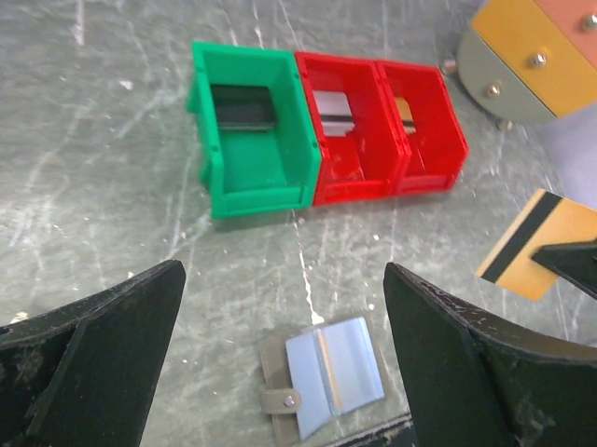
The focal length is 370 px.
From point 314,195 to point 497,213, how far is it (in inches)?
14.56

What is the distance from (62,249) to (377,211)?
0.38 m

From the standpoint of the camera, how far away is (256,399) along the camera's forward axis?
0.38 meters

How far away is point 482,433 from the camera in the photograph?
79 millimetres

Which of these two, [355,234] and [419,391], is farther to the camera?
[355,234]

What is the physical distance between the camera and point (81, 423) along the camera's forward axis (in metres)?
0.09

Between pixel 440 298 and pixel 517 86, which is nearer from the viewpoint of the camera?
pixel 440 298

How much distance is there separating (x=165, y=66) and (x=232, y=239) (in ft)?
0.76

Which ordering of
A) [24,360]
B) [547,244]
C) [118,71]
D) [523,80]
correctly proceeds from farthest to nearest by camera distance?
1. [523,80]
2. [118,71]
3. [547,244]
4. [24,360]

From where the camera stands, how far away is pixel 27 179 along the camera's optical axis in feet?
1.16

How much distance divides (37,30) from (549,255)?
21.43 inches

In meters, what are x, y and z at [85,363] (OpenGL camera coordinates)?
(-0.051, -0.033, -0.087)

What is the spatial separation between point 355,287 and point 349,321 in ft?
0.16

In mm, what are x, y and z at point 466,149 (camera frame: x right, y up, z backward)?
(237, 107, -508)

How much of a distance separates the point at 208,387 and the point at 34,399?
323 mm

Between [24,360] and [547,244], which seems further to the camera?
[547,244]

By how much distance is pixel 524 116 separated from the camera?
2.065ft

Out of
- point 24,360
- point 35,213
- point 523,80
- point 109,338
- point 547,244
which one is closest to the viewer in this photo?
point 24,360

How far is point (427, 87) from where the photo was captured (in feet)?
1.79

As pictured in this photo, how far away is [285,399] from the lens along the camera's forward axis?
0.34 metres

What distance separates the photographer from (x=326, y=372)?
407 mm

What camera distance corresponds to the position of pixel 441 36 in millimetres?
698

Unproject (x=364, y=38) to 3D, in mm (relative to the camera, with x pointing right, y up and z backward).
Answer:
(111, 313, -605)
